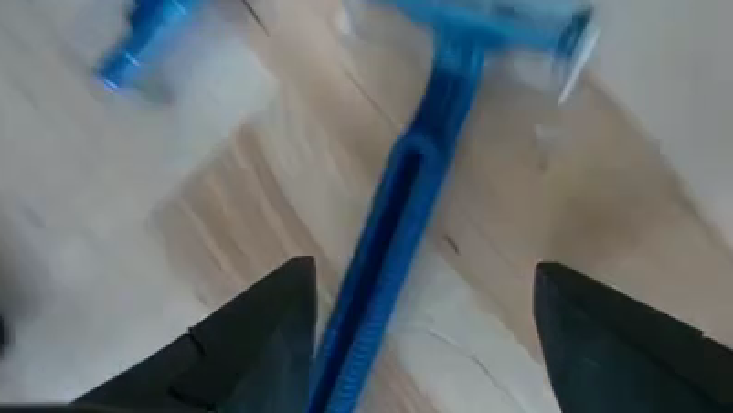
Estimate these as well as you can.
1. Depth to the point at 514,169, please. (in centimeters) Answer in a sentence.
Measured from the camera, the point at 514,169 is 10.7 cm away.
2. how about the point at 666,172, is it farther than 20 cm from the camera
No
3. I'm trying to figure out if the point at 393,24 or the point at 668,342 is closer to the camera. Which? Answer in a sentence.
In the depth comparison of the point at 393,24 and the point at 668,342, the closer one is the point at 668,342.
